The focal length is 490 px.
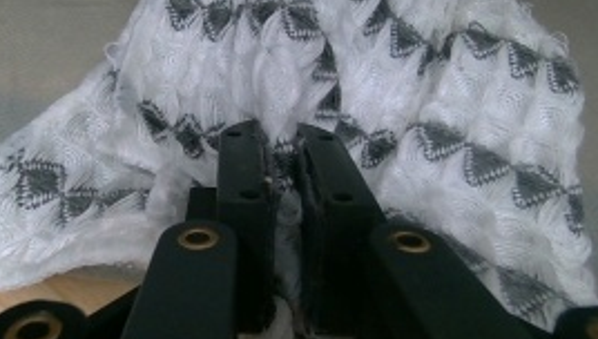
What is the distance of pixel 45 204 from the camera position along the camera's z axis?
0.274ft

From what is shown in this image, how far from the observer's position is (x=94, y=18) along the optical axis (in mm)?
132

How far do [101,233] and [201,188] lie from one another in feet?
0.065

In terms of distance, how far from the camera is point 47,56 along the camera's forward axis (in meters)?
0.123

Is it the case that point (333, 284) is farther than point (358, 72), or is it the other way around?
point (358, 72)

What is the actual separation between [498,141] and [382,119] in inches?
0.97

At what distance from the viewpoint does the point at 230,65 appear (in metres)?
0.100

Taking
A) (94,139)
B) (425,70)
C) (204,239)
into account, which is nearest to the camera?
(204,239)

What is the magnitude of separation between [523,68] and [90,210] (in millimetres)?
101

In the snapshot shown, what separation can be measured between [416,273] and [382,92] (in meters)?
0.051

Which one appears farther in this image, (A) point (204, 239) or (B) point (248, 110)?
(B) point (248, 110)

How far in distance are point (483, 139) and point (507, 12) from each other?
48mm

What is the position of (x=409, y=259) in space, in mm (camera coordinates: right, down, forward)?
(15, 12, 69)

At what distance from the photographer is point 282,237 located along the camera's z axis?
90 mm

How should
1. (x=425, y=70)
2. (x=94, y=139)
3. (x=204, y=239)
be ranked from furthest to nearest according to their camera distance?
(x=425, y=70)
(x=94, y=139)
(x=204, y=239)

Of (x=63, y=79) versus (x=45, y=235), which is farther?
(x=63, y=79)

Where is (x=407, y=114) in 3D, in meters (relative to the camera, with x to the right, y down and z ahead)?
(0.022, -0.012, 0.106)

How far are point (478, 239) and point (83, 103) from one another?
0.084 meters

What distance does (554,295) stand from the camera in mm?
99

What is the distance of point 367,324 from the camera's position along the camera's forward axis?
7.7 centimetres

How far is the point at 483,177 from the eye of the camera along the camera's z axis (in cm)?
10.3

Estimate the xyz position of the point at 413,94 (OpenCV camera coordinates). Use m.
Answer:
(0.024, -0.016, 0.109)

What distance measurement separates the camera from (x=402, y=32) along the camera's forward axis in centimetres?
11.4
